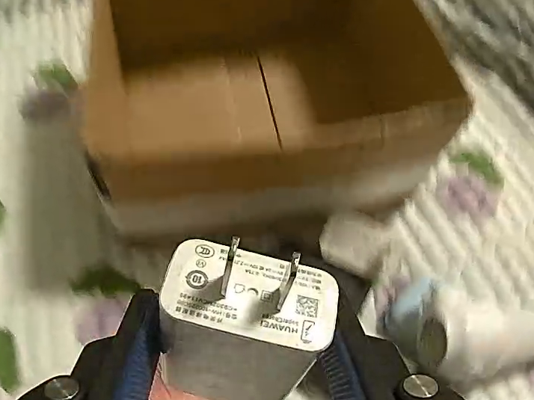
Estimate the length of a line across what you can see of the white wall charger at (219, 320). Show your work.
Physical size ≈ 3.7 cm
Edges: (159, 304), (323, 350)
Size in pixels = √((323 - 159)² + (350 - 304)²) = 170 px
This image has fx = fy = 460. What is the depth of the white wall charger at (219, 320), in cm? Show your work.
Depth = focal length × physical size / size in pixels = 460 × 3.7 / 170 = 10.0 cm
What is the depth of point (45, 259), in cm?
28.7
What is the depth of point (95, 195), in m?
0.324
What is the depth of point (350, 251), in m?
0.272
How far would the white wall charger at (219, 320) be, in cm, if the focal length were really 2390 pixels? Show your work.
Depth = focal length × physical size / size in pixels = 2390 × 3.7 / 170 = 52.0 cm
